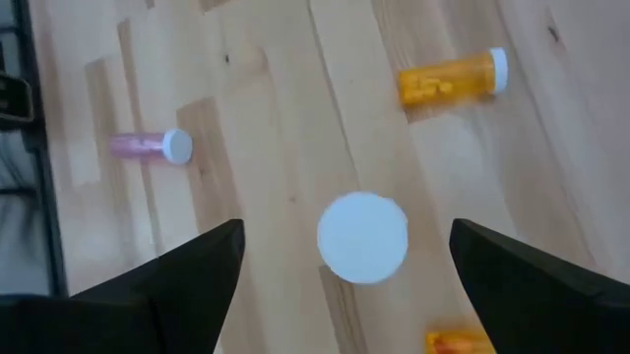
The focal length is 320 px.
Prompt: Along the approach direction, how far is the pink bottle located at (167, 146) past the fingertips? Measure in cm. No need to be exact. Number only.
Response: 13

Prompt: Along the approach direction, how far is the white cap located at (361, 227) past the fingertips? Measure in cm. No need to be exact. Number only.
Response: 4

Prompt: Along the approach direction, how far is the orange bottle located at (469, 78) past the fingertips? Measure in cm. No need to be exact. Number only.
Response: 11

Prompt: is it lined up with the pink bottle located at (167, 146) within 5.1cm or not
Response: no

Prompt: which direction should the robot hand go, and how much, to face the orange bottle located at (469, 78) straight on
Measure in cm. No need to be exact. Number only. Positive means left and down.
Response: [-8, -5]

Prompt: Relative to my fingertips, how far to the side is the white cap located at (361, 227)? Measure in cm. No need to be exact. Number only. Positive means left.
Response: -1

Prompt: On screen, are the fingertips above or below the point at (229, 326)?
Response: above

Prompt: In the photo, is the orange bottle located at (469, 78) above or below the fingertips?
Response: above

